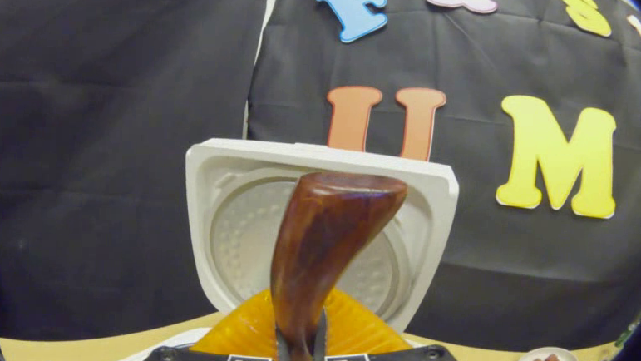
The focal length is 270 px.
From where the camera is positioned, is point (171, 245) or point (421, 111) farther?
point (171, 245)

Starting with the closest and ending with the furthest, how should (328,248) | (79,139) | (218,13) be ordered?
(328,248), (79,139), (218,13)

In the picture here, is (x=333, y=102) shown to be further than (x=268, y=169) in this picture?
Yes

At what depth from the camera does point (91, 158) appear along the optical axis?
25.03 inches

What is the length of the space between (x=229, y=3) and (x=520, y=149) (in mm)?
1038

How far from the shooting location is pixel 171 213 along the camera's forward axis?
72.0cm

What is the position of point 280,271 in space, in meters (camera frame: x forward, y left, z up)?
(0.086, 0.013, -0.036)

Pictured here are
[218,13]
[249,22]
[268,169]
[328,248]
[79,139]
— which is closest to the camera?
[328,248]

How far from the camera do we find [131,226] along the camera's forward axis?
0.674 metres

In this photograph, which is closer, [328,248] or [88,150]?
[328,248]

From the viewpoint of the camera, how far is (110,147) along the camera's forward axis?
64.9cm

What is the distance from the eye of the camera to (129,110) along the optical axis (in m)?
0.658

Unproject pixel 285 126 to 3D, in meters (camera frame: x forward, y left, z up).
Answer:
(0.775, 0.103, 0.182)

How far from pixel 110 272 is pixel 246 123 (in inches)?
31.01

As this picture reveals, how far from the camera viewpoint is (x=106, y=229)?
65.6 centimetres

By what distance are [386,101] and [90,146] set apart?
3.094 ft

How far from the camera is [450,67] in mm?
574

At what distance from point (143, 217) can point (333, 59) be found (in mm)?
802

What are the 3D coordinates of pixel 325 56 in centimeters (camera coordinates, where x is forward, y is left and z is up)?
(73.0, -2.3, 42.5)

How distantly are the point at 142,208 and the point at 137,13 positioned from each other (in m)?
0.823

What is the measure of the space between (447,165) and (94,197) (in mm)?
1053

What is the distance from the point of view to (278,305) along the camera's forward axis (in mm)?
90

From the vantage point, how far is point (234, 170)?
0.219m
